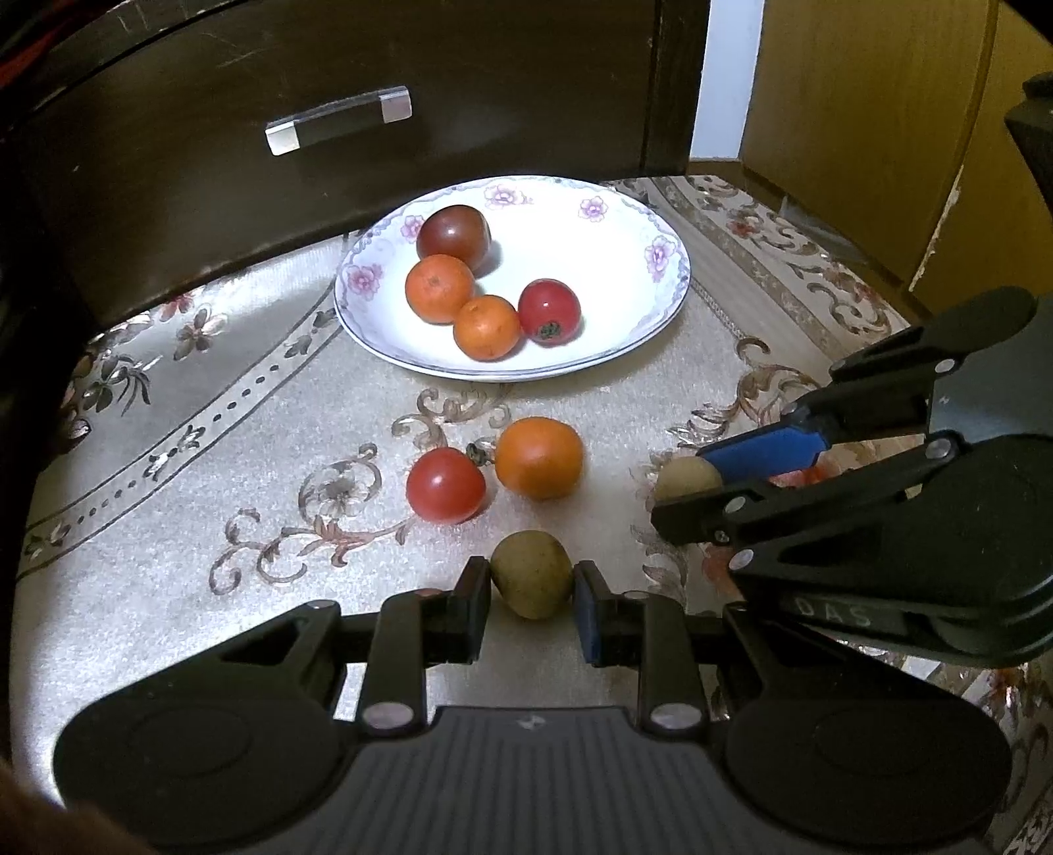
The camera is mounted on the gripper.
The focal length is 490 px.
When a scanner sweeps this picture from top to bottom, does it reach the small red tomato seen at 444,485 later than the metal handle? -> yes
Taking x to grow rightward, would the offset dx = x_object - x_centre for the patterned cloth seen at 235,452 be positive or negative? -> negative
With a gradient filter shading the lower part of the frame, which of the metal handle or the small red tomato seen at 444,485 receives heavier shading? -> the small red tomato
